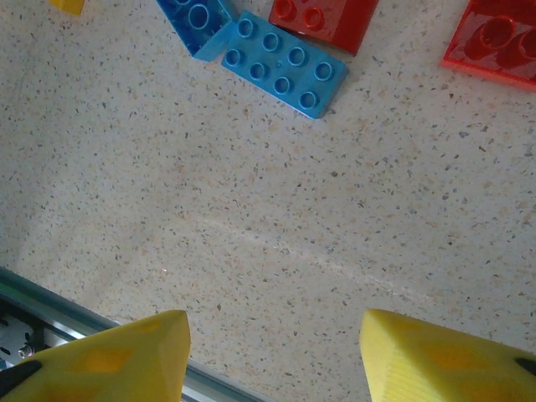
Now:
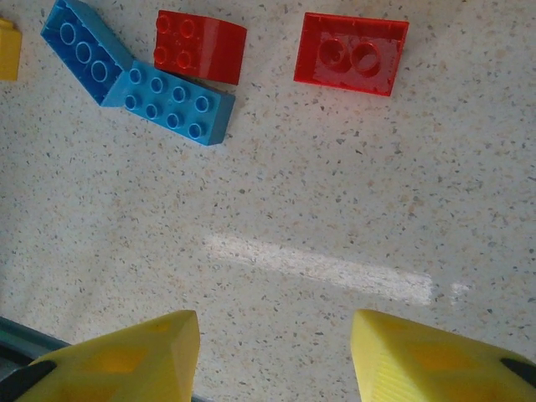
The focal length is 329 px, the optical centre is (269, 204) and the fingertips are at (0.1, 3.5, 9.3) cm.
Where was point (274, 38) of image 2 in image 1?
[411, 8]
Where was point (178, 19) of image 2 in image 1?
out of view
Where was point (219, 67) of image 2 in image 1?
[346, 32]
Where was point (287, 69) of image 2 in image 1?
[419, 46]
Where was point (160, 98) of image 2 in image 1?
[270, 57]
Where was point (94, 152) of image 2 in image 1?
[161, 109]
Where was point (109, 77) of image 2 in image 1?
[209, 25]
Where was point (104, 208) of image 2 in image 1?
[162, 172]
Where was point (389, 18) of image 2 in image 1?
out of view
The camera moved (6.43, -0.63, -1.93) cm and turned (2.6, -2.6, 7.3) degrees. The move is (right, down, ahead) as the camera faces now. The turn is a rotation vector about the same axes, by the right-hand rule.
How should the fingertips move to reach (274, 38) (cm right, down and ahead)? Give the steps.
In image 1: (411, 8)
Lens distortion: small
Without the rotation = (411, 8) rotated by (-2.6, 2.6, -7.3) degrees = (400, 7)
Disparity in x = 400 - 274 = 126 px
Pixels from centre = 400 - 269 = 131 px
Depth = (focal length * move right - pixels from centre * move ahead) / disparity = (329 * 6.43 - 131 * (-1.93)) / 126 = (2115.47 - (-252.83)) / 126 = 2368.3 / 126 = 18.8 cm
Right of the camera = (x - centre x) * depth / focal length = (274 - 269) * 18.8 / 329 = 0.3 cm
Down from the camera = (y - centre y) * depth / focal length = (38 - 204) * 18.8 / 329 = -9.5 cm
Offset = (right, down, depth) - fingertips = (0.3, -9.5, 18.8) - (0.1, 3.5, 9.3) = (0.2, -13.0, 9.5) cm
Between the fingers? no
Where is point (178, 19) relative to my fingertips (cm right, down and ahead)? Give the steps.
In image 1: out of view, so can't triangulate
Depth by eye ≈ 18.1 cm
Right of the camera = (x - centre x) * depth / focal length = (178 - 269) * 18.1 / 329 = -5.0 cm
Down from the camera = (y - centre y) * depth / focal length = (19 - 204) * 18.1 / 329 = -10.2 cm
Offset = (right, down, depth) - fingertips = (-5.0, -10.2, 18.1) - (0.1, 3.5, 9.3) = (-5.1, -13.7, 8.8) cm
Between the fingers? no
